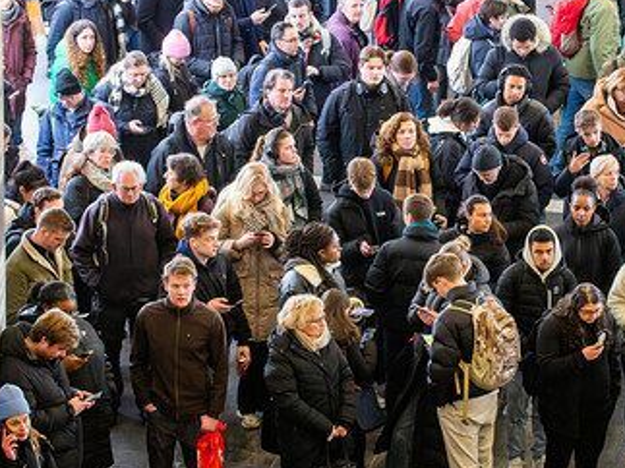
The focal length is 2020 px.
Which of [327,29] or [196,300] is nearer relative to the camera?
[196,300]

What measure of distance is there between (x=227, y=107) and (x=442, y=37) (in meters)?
2.80

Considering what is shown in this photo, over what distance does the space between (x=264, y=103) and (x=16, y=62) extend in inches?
103

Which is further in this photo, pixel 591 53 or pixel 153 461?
pixel 591 53

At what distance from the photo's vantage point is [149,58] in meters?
16.7

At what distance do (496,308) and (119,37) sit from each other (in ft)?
22.7

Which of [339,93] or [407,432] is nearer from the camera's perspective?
[407,432]

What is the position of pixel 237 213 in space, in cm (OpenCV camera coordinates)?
(-46, -13, 1246)

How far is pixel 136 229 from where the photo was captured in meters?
12.5

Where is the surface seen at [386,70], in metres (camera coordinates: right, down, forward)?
(0.55, -1.23, 15.14)

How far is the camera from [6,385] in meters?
10.1

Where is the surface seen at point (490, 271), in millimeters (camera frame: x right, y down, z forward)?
(1123, 239, 12763)

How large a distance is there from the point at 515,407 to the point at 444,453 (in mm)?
607

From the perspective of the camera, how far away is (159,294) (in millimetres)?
12612

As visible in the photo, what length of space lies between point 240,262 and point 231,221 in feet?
1.12

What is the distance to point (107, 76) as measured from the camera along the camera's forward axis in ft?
49.6

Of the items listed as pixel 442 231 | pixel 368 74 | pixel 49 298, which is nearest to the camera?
pixel 49 298

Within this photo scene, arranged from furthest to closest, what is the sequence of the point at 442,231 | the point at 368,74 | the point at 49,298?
the point at 368,74 > the point at 442,231 > the point at 49,298

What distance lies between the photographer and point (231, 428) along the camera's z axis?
41.6 feet

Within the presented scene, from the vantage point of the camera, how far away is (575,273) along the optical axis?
497 inches

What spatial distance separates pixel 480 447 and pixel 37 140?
6386 mm

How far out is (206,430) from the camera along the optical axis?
426 inches

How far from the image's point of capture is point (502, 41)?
15.5 m
